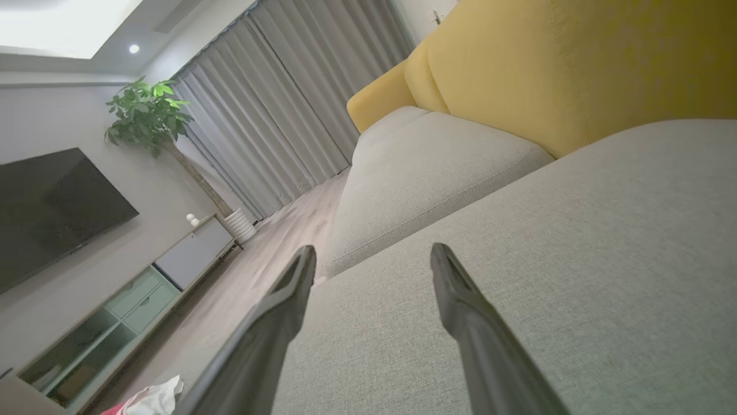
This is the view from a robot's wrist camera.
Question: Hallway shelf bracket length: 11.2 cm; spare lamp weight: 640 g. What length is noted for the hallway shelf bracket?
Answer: 11.2 cm

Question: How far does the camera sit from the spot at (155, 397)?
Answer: 41 centimeters.

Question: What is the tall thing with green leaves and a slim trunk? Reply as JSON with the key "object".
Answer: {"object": "potted plant"}

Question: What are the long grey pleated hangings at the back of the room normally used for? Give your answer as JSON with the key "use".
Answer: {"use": "covering a window to block light and give privacy"}

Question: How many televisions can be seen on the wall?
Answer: Just one

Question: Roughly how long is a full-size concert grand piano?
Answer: A full-size concert grand piano is about 2.7 metres long.

